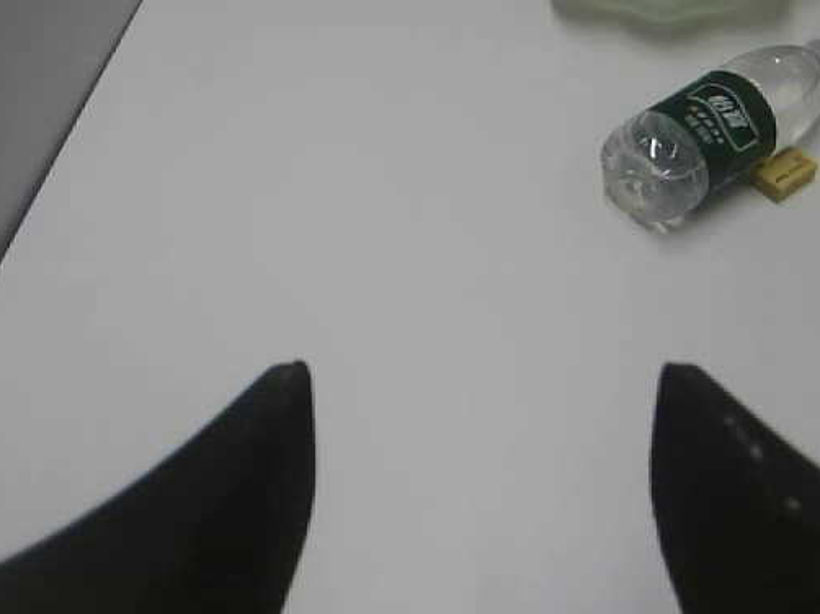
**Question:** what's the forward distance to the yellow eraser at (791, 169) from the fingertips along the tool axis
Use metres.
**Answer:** 0.330

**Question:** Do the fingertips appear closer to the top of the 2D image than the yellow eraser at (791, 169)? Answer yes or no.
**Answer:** no

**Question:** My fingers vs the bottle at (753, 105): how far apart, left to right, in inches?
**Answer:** right 5.9

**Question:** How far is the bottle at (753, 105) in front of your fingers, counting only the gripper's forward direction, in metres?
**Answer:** 0.320

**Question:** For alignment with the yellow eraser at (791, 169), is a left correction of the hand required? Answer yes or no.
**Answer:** no

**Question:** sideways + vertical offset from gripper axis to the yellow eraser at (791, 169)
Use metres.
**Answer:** right 0.179 and down 0.067

